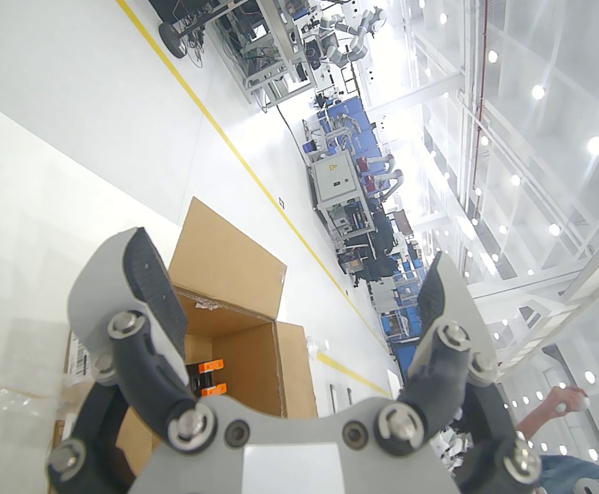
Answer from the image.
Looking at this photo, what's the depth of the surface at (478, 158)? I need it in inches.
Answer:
227.2
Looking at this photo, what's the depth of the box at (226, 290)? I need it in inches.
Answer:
17.2
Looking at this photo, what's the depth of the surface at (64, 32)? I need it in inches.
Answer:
46.1
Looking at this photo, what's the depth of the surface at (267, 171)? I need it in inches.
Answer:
127.5
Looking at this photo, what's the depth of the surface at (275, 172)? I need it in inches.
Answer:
138.3
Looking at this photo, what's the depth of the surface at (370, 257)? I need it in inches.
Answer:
211.4
